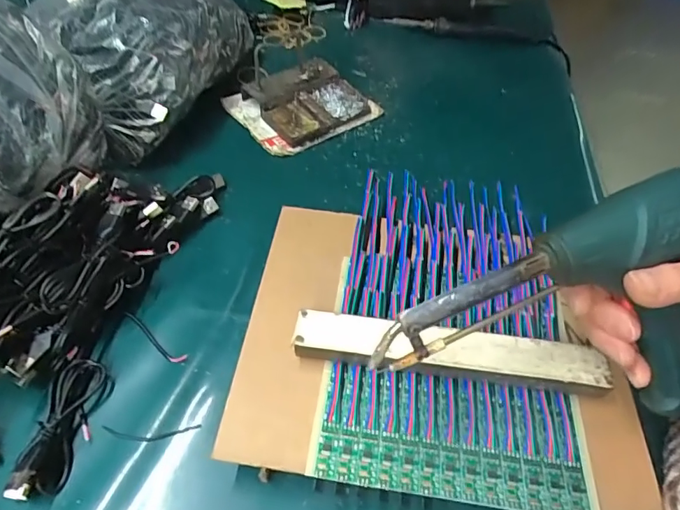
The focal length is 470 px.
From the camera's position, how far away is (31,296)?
31.7cm

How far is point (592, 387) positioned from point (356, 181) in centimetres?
28.1

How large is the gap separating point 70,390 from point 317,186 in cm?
27.2

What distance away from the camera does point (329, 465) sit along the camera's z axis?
27.2 centimetres

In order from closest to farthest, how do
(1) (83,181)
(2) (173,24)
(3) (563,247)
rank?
(3) (563,247), (1) (83,181), (2) (173,24)

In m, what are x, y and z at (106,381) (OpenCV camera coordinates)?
(-0.165, 0.089, 0.331)

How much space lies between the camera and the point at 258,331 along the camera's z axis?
1.082 ft

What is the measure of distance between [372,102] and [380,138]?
0.170 feet

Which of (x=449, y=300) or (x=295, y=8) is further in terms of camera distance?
(x=295, y=8)

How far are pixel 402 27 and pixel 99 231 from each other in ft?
1.629

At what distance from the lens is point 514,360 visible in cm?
29.6

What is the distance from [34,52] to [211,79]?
224mm

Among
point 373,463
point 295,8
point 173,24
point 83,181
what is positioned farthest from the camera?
point 295,8

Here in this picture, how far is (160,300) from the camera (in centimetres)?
37.8

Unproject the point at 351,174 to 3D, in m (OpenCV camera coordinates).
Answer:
(0.011, -0.083, 0.483)

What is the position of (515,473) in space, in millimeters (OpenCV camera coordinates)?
(102, 128, 274)

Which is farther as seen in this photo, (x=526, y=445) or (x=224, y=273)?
(x=224, y=273)

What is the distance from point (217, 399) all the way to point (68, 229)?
168 millimetres

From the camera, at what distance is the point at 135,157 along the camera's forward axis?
46.1cm

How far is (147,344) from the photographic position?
35.0 cm

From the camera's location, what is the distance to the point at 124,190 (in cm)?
37.6

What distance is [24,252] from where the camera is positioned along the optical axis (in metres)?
0.315

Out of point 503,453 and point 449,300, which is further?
point 503,453
